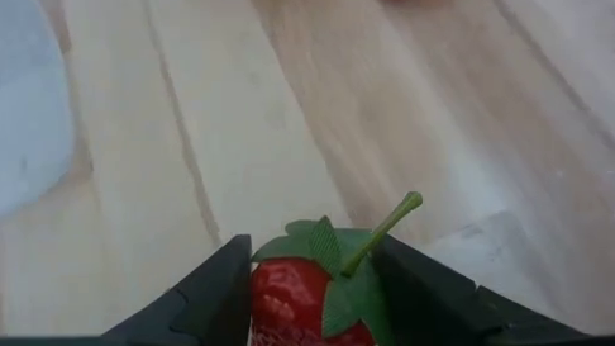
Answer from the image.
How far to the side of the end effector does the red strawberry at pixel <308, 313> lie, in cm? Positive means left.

0.3

